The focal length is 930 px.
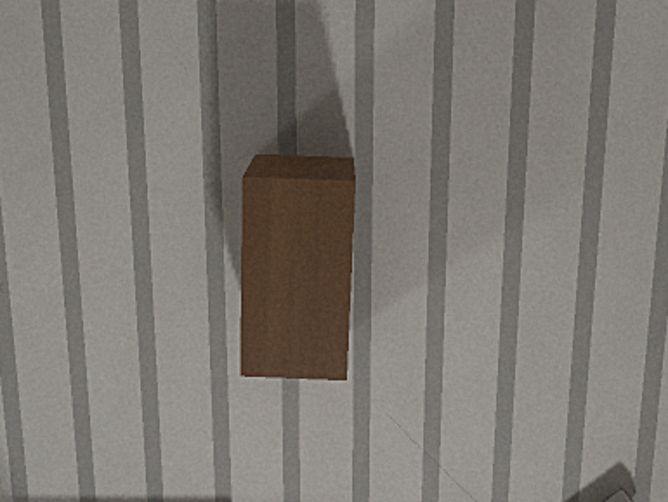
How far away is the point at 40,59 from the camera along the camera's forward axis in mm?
235

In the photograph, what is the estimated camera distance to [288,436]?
26.1cm

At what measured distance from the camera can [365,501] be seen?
26.6cm

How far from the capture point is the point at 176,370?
25.7 centimetres

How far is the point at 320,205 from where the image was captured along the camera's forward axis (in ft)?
0.69

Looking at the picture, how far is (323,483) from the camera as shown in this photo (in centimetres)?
26.5

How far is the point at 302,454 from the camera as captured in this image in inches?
10.35

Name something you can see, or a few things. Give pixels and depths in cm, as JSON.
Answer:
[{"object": "block", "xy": [297, 266], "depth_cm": 21.4}]

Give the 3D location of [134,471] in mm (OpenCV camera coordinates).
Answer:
(-57, 63, 265)

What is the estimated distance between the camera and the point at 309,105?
0.24 m

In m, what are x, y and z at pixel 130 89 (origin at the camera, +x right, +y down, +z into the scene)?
(-0.052, -0.041, 0.237)
